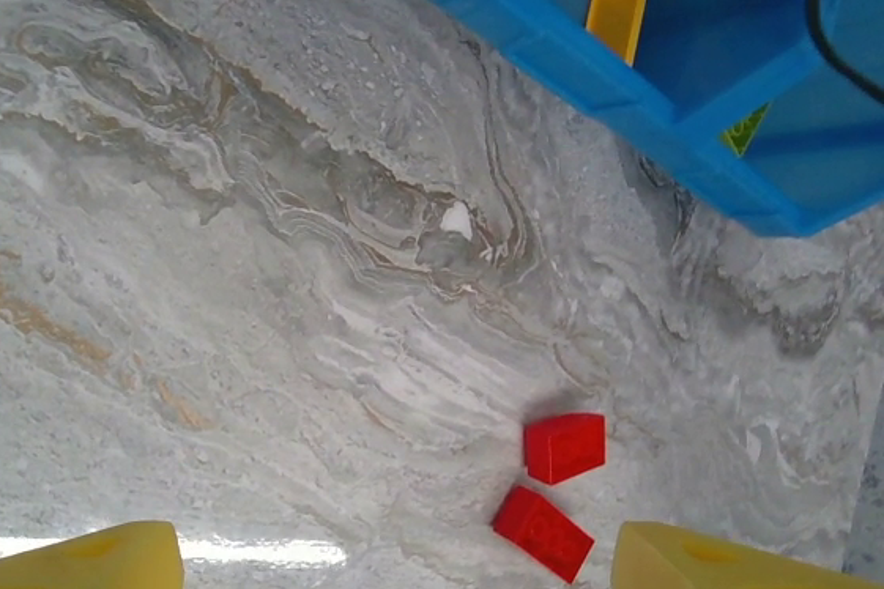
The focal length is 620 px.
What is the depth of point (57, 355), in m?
0.238
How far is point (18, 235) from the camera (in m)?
0.226
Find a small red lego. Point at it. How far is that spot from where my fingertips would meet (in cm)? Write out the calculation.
Where the fingertips would meet: pixel (396, 557), depth ≈ 9.3 cm
Small red lego: pixel (528, 520), depth ≈ 35.2 cm
Ahead = object depth - fingertip depth = 35.2 - 9.3 = 25.9 cm
Right of the fingertips ≈ 7.9 cm
Down from the fingertips ≈ 7.6 cm
Total distance = sqrt(ahead^2 + right^2 + down^2) = sqrt(25.9^2 + 7.9^2 + 7.6^2) = 28.1 cm
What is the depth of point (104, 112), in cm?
23.7
